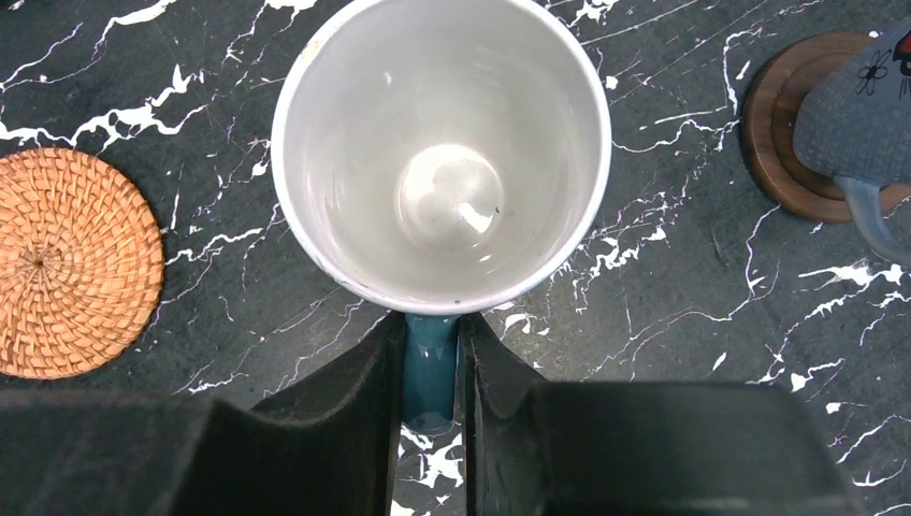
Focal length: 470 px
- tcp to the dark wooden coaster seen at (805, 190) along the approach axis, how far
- Roughly 0.079 metres
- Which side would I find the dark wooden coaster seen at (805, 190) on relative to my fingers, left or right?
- Right
